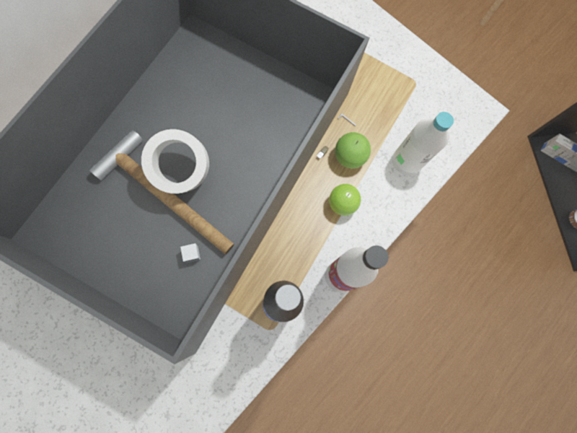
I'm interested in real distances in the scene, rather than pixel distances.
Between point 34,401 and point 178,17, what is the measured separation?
2.531ft

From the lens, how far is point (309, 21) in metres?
0.678

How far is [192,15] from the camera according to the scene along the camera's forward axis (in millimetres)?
835

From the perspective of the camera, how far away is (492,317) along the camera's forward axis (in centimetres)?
139.9

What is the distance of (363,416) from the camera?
1278 millimetres

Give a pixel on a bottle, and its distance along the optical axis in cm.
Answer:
[423,143], 65.9 cm

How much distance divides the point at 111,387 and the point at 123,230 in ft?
0.881

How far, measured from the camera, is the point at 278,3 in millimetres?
678

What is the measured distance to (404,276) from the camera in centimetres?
141.6

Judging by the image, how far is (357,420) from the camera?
1.274 metres

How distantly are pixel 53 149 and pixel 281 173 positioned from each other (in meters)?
0.411

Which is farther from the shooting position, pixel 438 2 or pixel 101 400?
pixel 438 2

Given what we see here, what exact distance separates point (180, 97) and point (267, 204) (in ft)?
1.218

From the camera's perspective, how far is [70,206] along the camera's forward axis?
704 mm

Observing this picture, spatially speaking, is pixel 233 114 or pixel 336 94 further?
pixel 233 114

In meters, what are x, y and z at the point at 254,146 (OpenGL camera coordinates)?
(-0.068, 0.142, -0.762)

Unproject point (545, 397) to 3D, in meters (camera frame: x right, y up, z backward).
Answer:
(0.912, -0.643, -1.337)
